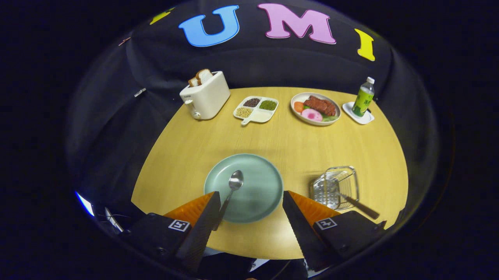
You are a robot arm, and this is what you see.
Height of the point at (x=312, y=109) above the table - 0.017 m
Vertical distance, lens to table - 0.314 m
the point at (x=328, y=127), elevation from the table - 0.000 m
